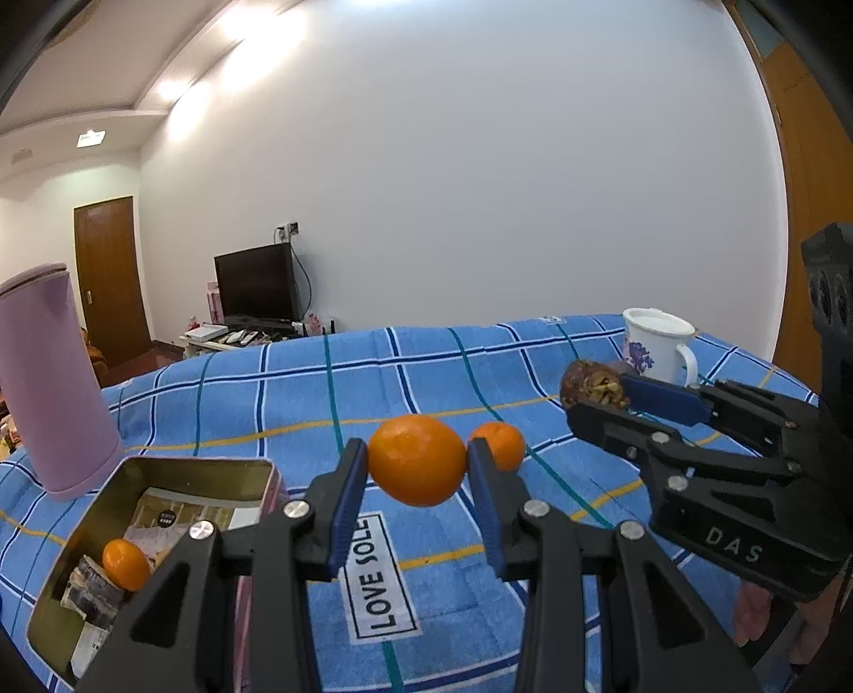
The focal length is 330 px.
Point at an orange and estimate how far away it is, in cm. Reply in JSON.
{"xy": [417, 460], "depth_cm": 11.2}
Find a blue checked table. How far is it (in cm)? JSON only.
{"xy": [299, 384], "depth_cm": 33.0}
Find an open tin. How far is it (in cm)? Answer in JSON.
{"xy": [160, 469], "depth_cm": 18.8}
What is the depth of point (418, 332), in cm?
39.3
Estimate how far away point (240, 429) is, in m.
0.283
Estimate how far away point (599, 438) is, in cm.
12.1
